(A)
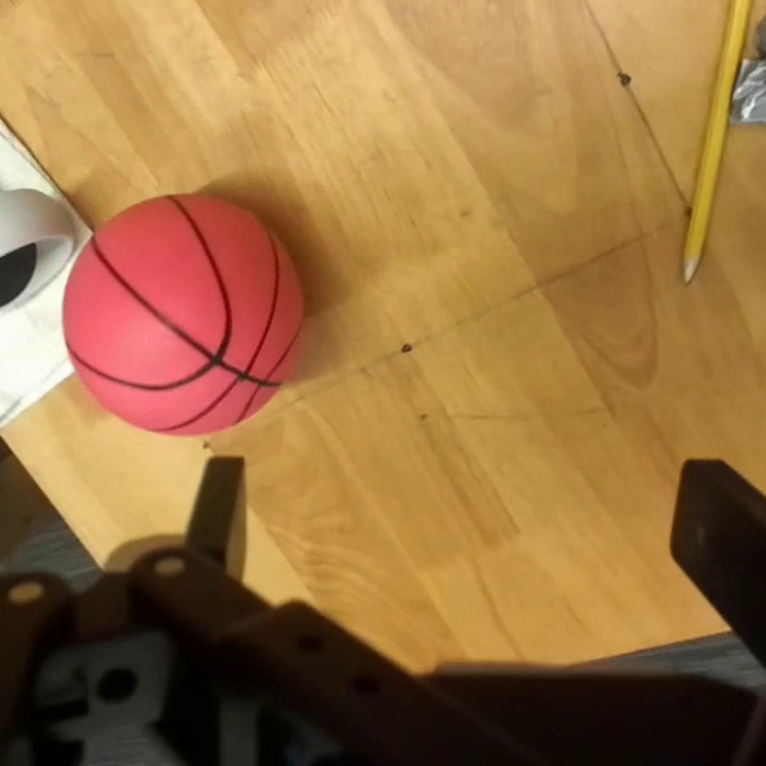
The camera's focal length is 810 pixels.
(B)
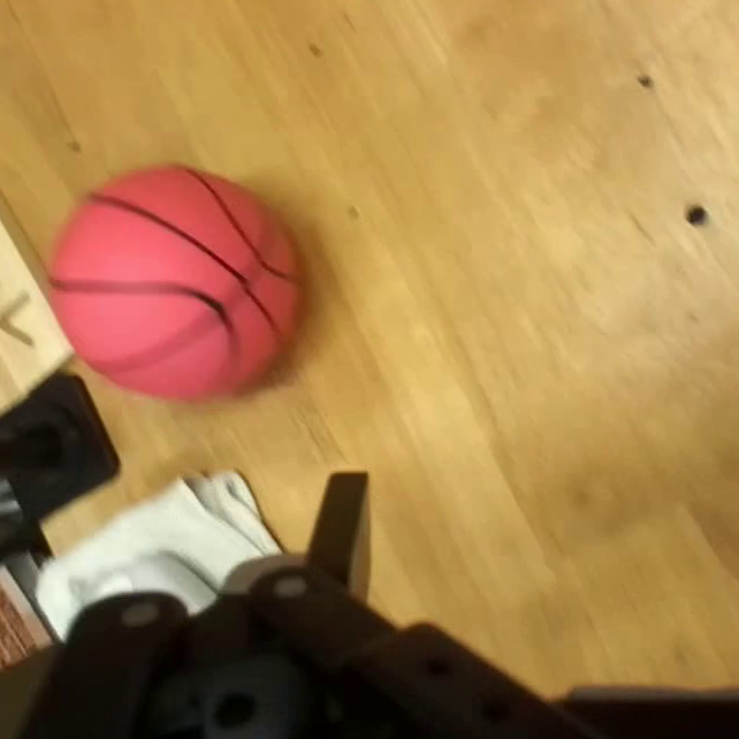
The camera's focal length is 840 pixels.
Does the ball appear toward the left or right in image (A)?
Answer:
left
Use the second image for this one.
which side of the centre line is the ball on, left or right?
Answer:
left
